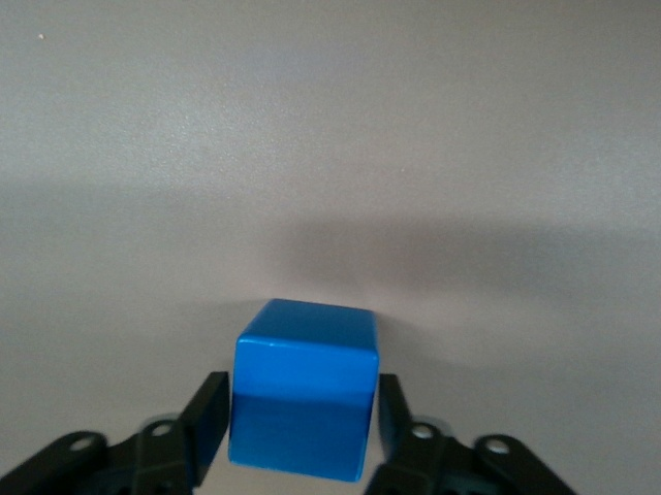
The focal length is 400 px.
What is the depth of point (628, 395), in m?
0.176
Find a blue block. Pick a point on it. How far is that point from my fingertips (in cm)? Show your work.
Where the fingertips would meet: pixel (306, 394), depth ≈ 16.4 cm
Blue block: pixel (306, 360), depth ≈ 13.3 cm
Ahead = object depth - fingertip depth = 13.3 - 16.4 = -3.1 cm
Right of the fingertips ≈ 0.2 cm
Down from the fingertips ≈ -2.3 cm
Total distance = √(ahead² + right² + down²) = √((-3.1)² + 0.2² + (-2.3)²) = 3.9 cm
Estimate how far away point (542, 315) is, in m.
0.173
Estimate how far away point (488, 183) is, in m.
0.167
